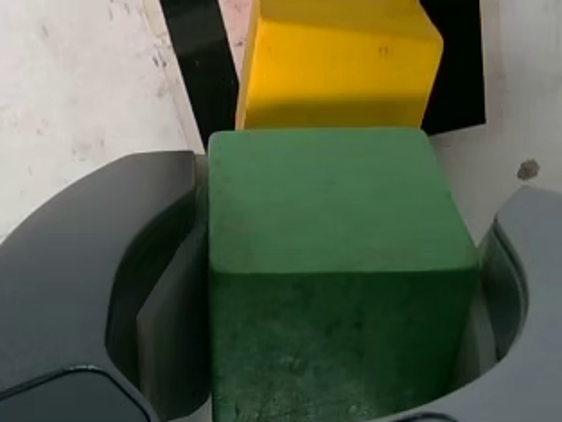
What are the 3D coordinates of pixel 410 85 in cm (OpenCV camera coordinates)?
(2.7, -2.7, 15.9)

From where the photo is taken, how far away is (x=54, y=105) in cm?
23.8

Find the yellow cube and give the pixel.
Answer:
[336, 56]

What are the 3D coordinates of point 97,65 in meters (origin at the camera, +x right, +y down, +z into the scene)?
(-0.062, -0.049, 0.232)

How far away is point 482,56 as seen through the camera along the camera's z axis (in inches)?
9.47

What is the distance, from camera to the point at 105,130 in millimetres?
245

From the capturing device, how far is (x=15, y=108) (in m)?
0.238

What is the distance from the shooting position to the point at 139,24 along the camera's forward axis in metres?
0.226

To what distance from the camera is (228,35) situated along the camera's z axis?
0.756 ft

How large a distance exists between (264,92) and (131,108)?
9.7cm

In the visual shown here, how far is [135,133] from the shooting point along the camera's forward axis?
246mm

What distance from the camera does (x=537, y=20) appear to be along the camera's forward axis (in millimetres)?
235
